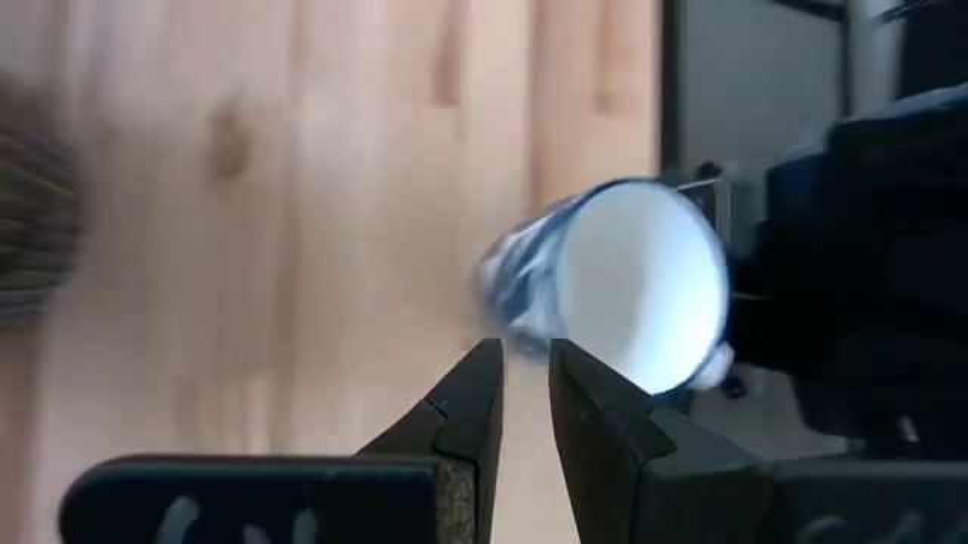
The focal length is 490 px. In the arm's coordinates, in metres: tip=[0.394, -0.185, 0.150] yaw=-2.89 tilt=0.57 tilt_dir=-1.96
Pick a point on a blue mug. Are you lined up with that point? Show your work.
Blue mug: pixel (602, 277)
Going straight down, the gripper lands at: (402, 341)
Error right in the image ≈ 0.056 m
Error up in the image ≈ 0.025 m
Image right, in the arm's axes = (cos(yaw), sin(yaw)) = (cos(-2.89), sin(-2.89)) = (-0.969, -0.249)
Image up, in the arm's axes = (-sin(yaw), cos(yaw)) = (0.249, -0.969)
Move = error right × image right + error up × image up = 0.056 × (-0.969, -0.249) + 0.025 × (0.249, -0.969) = (-0.048, -0.038) m
New position = tip + move = (0.394, -0.185) + (-0.048, -0.038) = (0.346, -0.223) m
Distance to move = √((-0.048)² + (-0.038)²) = 0.061 m
Lined up (within 0.02 m)? 0.061 ≥ 0.02, so no
